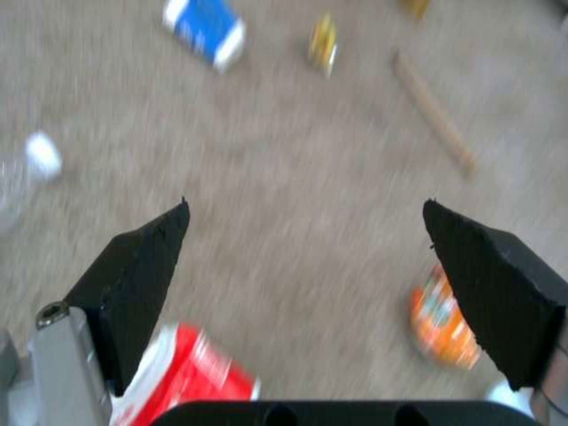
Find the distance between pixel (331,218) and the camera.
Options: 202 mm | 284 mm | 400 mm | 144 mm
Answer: 400 mm
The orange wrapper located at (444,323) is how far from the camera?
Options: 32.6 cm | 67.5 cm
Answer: 32.6 cm
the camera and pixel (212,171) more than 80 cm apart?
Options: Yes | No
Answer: No
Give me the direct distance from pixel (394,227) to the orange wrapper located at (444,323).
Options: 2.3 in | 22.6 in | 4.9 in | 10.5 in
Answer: 4.9 in
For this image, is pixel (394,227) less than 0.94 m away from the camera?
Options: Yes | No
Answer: Yes
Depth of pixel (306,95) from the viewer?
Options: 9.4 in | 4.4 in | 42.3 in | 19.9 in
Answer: 19.9 in
